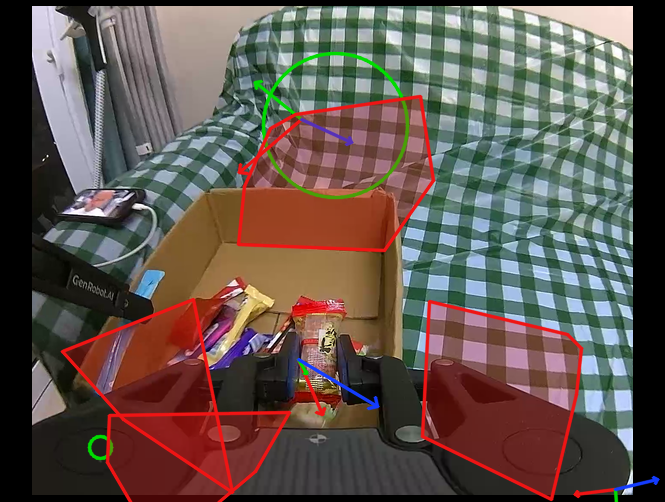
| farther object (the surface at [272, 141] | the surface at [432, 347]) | surface at [272, 141] |
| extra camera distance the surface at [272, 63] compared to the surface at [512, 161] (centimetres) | 8.9 |
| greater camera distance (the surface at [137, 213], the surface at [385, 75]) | surface at [385, 75] |
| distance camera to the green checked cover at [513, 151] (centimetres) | 52.9 |
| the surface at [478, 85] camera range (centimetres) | 53.6 |
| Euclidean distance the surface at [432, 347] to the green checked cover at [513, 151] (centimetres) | 42.0 |
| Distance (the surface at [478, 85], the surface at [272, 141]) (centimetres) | 45.5 |
